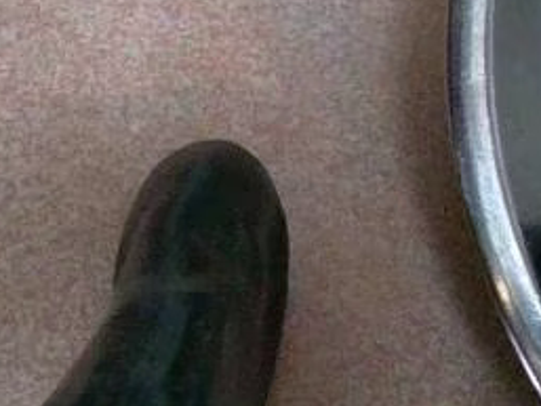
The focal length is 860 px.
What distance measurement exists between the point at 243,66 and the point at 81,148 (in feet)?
0.087

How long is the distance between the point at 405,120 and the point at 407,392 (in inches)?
1.56

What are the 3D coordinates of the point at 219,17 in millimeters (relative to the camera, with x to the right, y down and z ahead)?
(-7, -28, 129)

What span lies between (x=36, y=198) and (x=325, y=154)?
1.52 inches

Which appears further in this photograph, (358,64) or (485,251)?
(358,64)

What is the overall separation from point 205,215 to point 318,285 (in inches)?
1.01

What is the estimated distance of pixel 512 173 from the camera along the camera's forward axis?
0.357 ft

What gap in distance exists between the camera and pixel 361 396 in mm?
105

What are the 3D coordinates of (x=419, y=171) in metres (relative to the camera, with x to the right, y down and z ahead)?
(0.021, -0.004, 0.119)

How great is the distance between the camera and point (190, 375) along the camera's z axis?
0.067 meters

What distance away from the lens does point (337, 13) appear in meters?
0.132

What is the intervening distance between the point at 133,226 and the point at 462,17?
5.1 cm

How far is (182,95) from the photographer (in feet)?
0.401

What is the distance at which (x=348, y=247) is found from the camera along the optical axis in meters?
0.114

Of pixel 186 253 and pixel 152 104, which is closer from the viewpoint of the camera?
pixel 186 253

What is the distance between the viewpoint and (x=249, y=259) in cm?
9.1

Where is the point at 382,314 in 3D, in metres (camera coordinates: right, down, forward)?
(0.015, 0.015, 0.110)

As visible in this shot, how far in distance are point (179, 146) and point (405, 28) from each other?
40mm

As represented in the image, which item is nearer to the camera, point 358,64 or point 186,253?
point 186,253

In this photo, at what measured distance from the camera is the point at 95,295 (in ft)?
0.349

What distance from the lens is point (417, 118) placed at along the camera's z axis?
123mm
